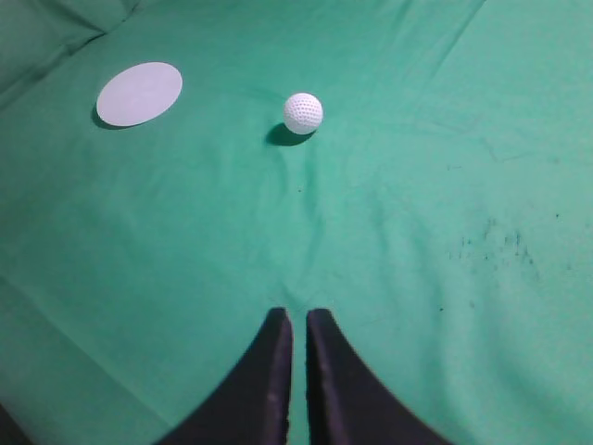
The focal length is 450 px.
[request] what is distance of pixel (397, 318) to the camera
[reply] about 0.309 metres
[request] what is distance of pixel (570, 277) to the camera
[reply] about 0.294 metres
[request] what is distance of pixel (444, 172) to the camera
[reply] about 0.380 metres
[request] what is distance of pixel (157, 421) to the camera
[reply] about 0.310 metres
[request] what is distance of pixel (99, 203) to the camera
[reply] about 0.486 metres
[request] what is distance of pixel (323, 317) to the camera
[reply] about 0.108 metres
